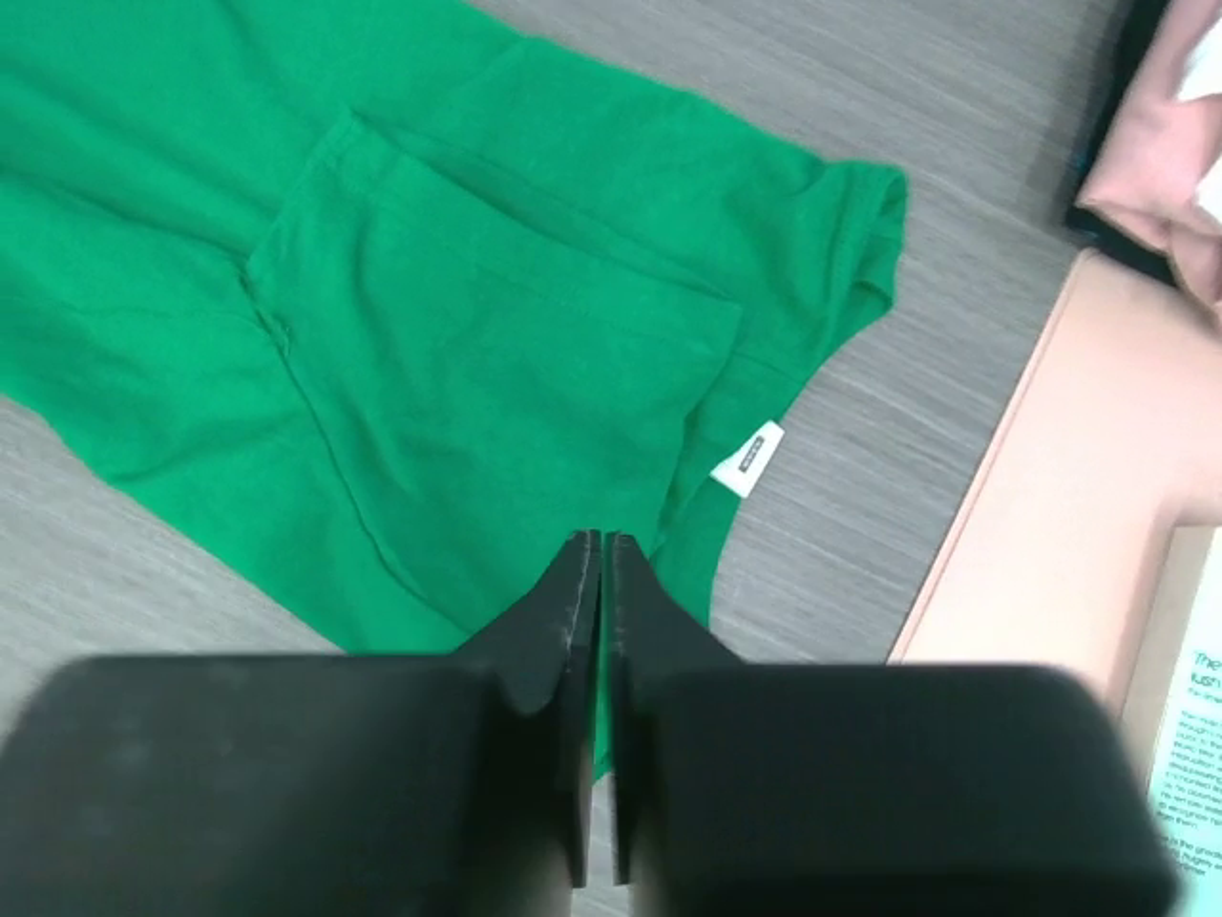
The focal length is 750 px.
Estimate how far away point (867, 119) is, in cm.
29.7
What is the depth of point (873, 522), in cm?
29.5
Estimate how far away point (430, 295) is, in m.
0.276
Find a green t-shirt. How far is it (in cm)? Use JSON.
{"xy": [405, 295], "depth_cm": 27.5}
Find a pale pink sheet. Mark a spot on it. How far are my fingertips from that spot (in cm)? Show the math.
Where the fingertips would meet: pixel (599, 548), depth ≈ 14.9 cm
Pale pink sheet: pixel (1104, 453), depth ≈ 29.7 cm
Forward = object depth − fingertip depth = 29.7 − 14.9 = 14.8 cm
Right of the fingertips ≈ 19.9 cm
Down from the fingertips ≈ -2.0 cm
Straight-line distance = √(forward² + right² + down²) = √(14.8² + 19.9² + (-2.0)²) = 24.9 cm
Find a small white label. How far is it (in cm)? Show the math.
Pixel: (745, 467)
Edges: (727, 485), (781, 431)
Size in pixels = √((781 − 727)² + (485 − 431)²) = 76 px
Actual size ≈ 3.1 cm
Depth = focal length × actual size / size in pixels = 750 × 3.1 / 76 = 30.6 cm
